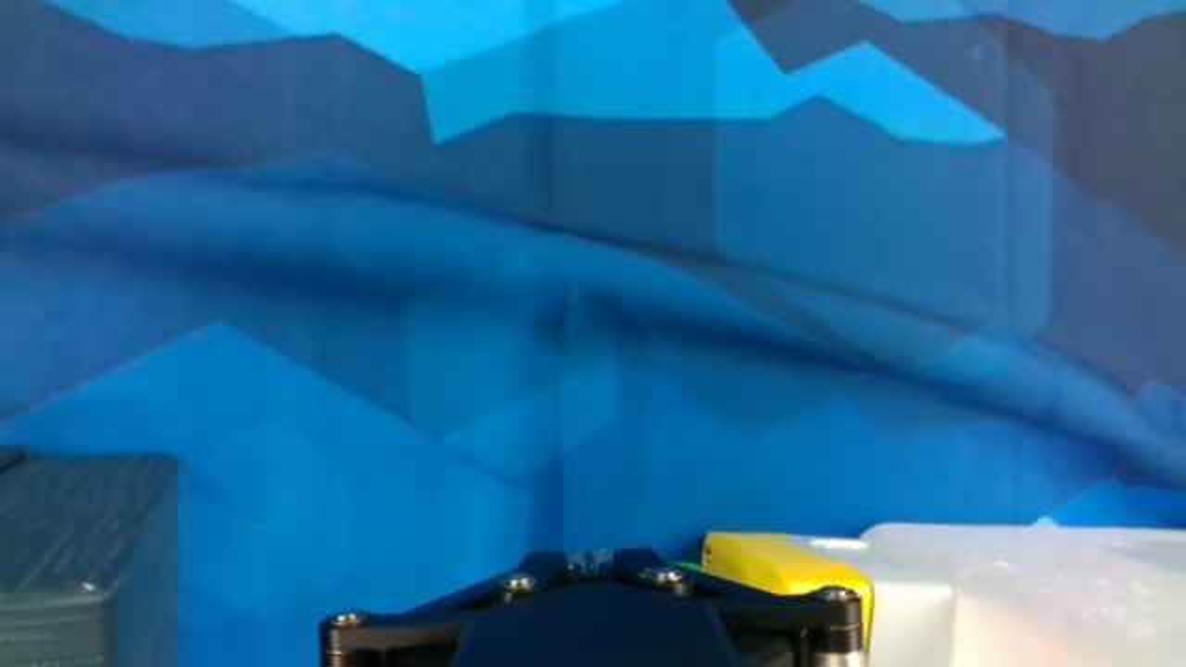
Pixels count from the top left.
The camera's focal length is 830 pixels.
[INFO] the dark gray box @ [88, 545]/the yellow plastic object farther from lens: The yellow plastic object.
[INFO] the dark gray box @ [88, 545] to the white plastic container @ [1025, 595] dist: 269 mm.
